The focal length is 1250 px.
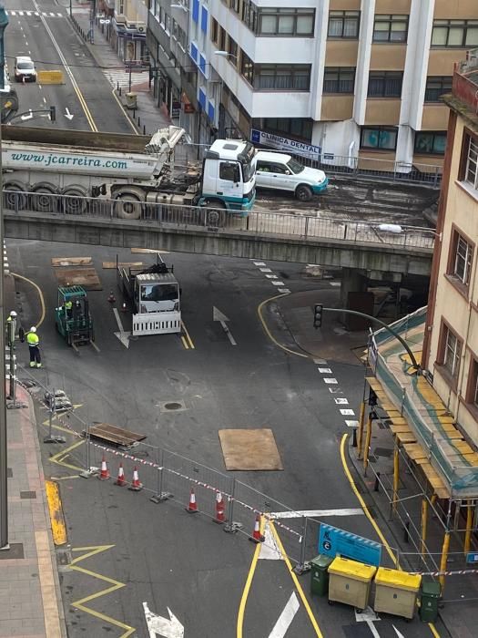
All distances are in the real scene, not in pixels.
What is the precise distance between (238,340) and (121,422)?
973cm

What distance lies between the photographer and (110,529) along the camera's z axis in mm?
37375

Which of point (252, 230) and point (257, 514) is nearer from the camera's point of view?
point (257, 514)

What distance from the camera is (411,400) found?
38.6 m

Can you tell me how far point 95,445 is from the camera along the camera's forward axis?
42969 millimetres

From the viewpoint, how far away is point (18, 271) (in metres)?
60.1

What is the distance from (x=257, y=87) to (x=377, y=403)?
32.5m

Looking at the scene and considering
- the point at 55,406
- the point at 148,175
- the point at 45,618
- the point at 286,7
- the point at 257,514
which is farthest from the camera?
the point at 286,7

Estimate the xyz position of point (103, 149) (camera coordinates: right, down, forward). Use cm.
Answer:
(-600, -751, 5519)

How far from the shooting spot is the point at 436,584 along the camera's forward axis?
33.4 meters

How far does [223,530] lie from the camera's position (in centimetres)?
3756

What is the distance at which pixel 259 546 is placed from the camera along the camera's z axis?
3688 cm

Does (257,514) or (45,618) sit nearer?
(45,618)

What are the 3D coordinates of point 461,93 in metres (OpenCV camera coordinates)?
(6.70, -6.79, 37.62)

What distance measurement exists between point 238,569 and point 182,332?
19571mm

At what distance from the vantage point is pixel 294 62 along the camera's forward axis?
69.6 meters

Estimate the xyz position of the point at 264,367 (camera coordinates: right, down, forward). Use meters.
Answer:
(1.03, 1.98, 50.62)

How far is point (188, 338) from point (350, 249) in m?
7.95

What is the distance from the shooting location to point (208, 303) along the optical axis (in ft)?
188

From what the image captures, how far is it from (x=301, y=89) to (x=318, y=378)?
25.9 meters

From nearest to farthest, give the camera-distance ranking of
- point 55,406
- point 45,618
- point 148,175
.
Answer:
point 45,618 < point 55,406 < point 148,175

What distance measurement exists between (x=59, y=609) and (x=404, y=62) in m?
45.0
